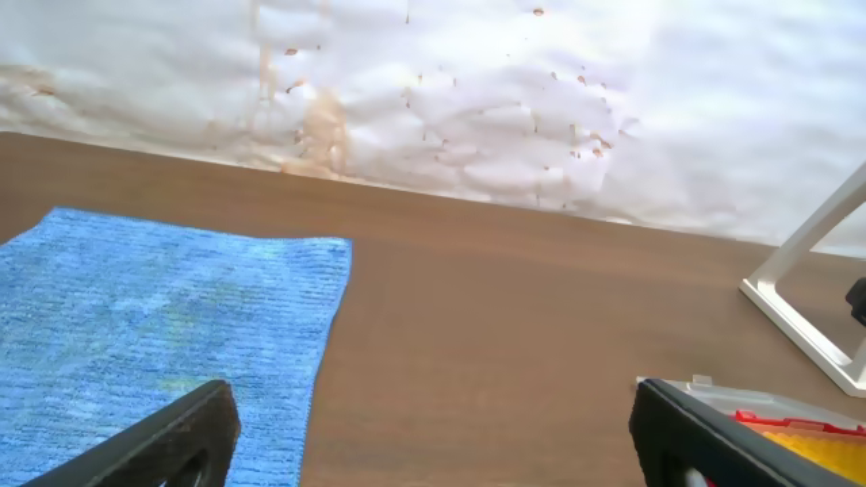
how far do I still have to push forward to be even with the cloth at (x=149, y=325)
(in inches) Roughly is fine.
The cloth at (x=149, y=325) is 7 in ahead.
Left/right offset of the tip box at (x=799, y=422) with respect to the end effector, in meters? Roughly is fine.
Should be 0.28 m to the right.
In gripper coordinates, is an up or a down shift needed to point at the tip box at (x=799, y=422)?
Go down.
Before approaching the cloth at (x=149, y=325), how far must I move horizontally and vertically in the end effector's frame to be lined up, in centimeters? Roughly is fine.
It's 22 cm to the left and 13 cm down.
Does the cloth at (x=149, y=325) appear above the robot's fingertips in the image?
Yes.
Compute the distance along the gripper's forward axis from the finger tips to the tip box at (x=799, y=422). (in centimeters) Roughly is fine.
About 19 cm along the axis.
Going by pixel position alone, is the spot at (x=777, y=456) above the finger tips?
No.
